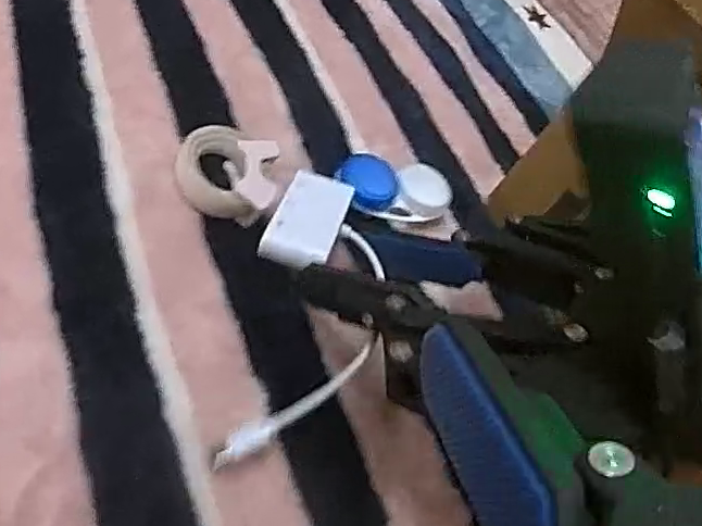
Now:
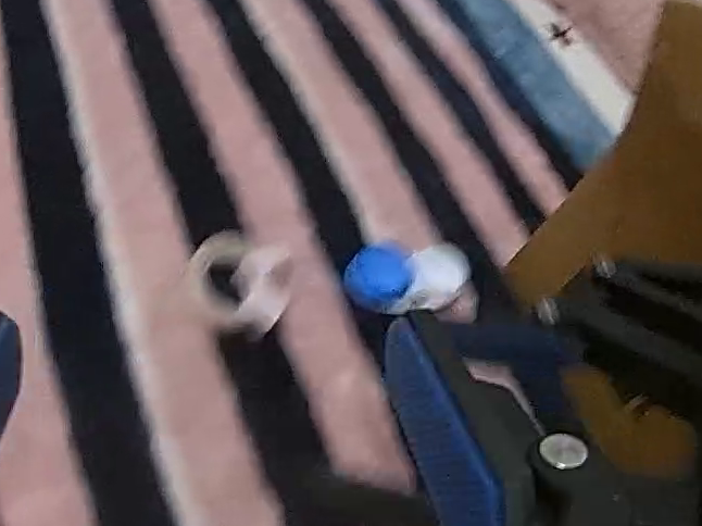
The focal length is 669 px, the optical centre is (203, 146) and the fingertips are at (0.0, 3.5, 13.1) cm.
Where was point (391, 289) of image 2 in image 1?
[377, 197]
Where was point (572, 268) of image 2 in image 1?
[548, 202]
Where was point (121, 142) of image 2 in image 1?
[118, 40]
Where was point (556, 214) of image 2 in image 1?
[532, 151]
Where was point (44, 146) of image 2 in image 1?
[41, 35]
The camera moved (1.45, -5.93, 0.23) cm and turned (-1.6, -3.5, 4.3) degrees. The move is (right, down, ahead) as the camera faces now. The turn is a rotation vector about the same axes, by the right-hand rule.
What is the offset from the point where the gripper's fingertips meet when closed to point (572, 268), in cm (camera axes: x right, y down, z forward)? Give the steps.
Same point in image 1: (548, 202)
Lens distortion: too large to triangulate
Estimated depth ~ 28.9 cm
Right of the camera ~ 18.1 cm
Down from the camera ~ 6.0 cm
From the fingertips = (right, down, depth) - fingertips = (18.1, 6.0, 28.9) - (0.0, 3.5, 13.1) = (18.1, 2.5, 15.8) cm
If I closed now, would that point be between the fingertips? no
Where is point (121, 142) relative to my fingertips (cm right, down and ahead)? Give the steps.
Same point in image 1: (118, 40)
Lens distortion: small
With the camera's turn undone = (118, 40) rotated by (1.6, 3.5, -4.3) degrees = (151, 27)
Shift in y = 27 - 142 = -115 px
Pixels from centre = 27 - 146 = -119 px
Depth = (focal length * move down - pixels from centre * move ahead) / shift = (669 * (-5.93) - (-119) * 0.23) / (-115) = (-3967.17 - (-27.37)) / (-115) = -3939.8 / (-115) = 34.3 cm
Right of the camera = (x - centre x) * depth / focal length = (121 - 203) * 34.3 / 669 = -4.2 cm
Down from the camera = (y - centre y) * depth / focal length = (142 - 146) * 34.3 / 669 = -0.2 cm
From the fingertips = (right, down, depth) - fingertips = (-4.2, -0.2, 34.3) - (0.0, 3.5, 13.1) = (-4.2, -3.7, 21.2) cm
If I closed now, would that point be between the fingertips? no
